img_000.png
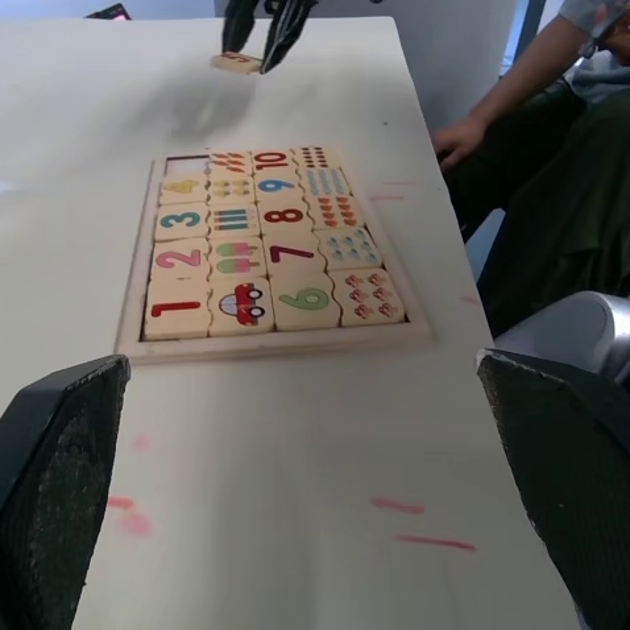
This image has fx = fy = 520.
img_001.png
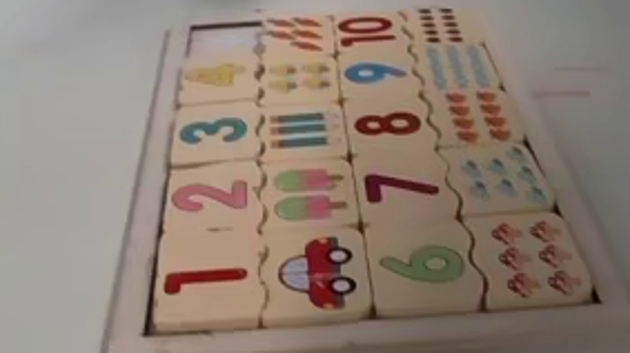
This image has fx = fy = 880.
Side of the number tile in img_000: left.
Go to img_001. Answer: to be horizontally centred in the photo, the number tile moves right.
